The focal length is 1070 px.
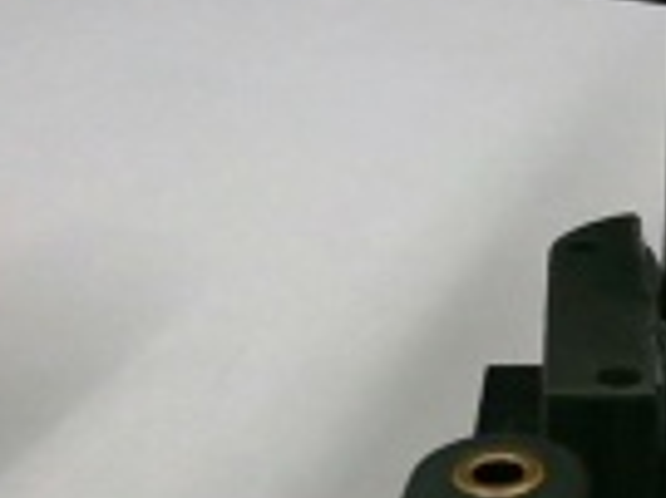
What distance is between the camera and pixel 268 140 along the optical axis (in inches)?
14.41

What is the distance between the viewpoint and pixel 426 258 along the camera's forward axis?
0.974ft

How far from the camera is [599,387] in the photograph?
7.4 centimetres

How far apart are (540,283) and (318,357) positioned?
0.214 ft

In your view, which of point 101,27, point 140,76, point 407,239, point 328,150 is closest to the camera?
point 407,239

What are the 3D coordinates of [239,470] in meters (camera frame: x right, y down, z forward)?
(-0.018, 0.046, 0.227)

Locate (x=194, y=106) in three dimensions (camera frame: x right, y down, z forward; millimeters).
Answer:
(-43, -47, 390)

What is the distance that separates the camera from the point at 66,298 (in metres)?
0.289

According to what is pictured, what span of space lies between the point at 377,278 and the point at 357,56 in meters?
0.161

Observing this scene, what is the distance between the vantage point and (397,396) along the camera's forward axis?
0.246m

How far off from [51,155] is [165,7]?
5.55 inches

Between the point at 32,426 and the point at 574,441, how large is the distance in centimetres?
18.9

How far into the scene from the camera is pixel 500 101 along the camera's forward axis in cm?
38.9

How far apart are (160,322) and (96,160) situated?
0.096m

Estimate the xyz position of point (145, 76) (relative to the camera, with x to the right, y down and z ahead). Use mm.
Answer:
(-62, -60, 414)

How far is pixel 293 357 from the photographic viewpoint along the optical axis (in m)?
0.261

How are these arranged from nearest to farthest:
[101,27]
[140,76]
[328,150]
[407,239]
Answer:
1. [407,239]
2. [328,150]
3. [140,76]
4. [101,27]

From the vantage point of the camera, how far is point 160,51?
1.432 feet

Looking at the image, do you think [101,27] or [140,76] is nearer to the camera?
[140,76]

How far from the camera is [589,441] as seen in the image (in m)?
0.074

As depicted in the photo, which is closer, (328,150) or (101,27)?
(328,150)

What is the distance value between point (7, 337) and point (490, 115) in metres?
0.179
